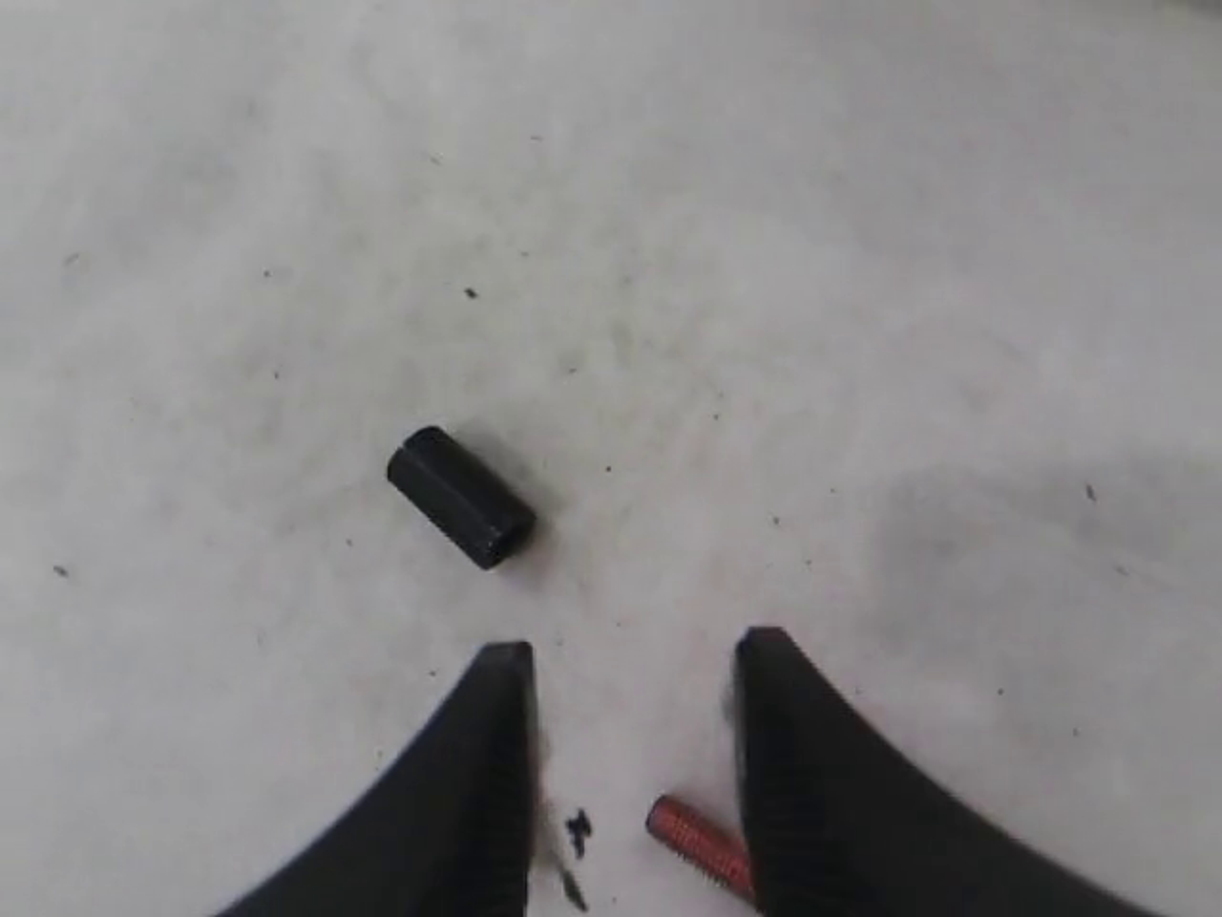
approx. length of the sleeve (cm)	3.9
the sleeve breadth (cm)	1.9
distance camera to the sleeve (cm)	22.7
